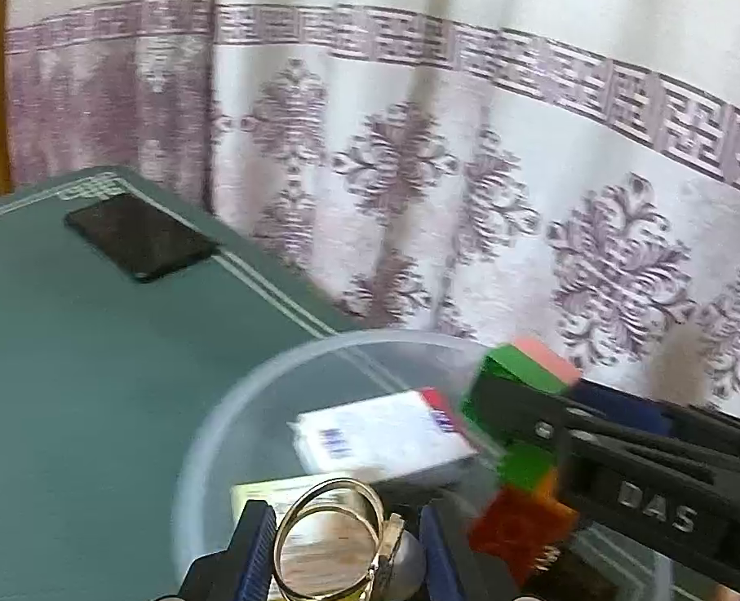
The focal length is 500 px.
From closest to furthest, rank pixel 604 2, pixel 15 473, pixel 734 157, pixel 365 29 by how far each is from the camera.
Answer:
pixel 15 473
pixel 734 157
pixel 604 2
pixel 365 29

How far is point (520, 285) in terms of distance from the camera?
0.406 m

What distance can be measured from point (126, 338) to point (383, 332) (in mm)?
166

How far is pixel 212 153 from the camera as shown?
0.565 metres

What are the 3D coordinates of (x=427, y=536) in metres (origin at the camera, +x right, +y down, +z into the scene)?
(0.014, 0.054, 0.106)

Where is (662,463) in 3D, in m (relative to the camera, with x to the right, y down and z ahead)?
(0.075, 0.038, 0.106)

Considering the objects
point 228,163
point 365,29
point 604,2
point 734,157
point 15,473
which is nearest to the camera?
point 15,473

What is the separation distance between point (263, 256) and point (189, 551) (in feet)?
0.936

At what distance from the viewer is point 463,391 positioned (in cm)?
29.3

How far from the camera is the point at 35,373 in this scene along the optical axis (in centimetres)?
25.8

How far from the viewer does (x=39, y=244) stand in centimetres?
38.5

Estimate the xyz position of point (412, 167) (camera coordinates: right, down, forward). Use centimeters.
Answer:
(4.2, -13.3, 48.6)

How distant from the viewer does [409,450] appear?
0.223 meters

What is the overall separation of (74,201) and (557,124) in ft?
1.532

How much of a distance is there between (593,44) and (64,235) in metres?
0.464

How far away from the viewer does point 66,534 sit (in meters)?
0.179

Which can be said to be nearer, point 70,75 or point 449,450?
point 449,450

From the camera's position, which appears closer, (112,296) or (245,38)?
(112,296)

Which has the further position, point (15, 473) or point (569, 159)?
point (569, 159)

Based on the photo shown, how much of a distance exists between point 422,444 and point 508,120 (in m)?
0.260

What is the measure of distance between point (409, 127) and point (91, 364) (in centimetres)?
33.5

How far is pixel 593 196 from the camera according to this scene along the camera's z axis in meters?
0.325

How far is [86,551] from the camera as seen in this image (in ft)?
0.574
